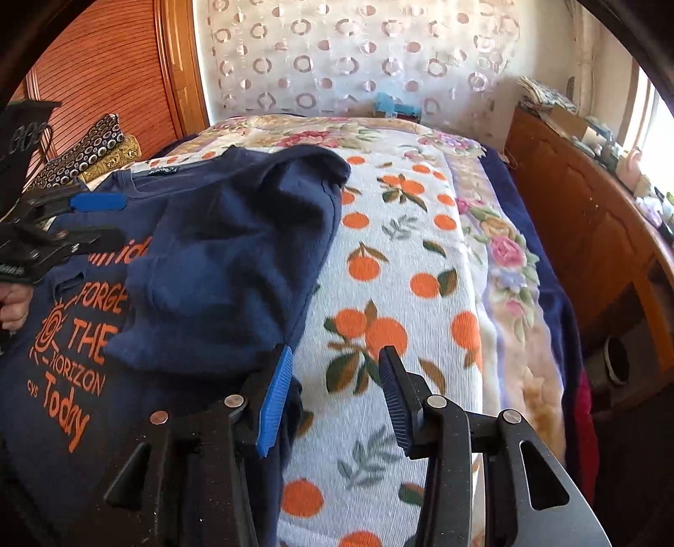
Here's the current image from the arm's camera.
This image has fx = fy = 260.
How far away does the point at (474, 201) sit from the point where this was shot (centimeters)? 66.6 cm
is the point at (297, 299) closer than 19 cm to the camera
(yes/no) yes
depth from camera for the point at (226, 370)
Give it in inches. 4.5 in
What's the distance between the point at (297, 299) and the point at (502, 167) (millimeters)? 1103 mm
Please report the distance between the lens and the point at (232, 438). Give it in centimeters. 6.0 cm
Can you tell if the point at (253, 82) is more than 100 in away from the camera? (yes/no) no
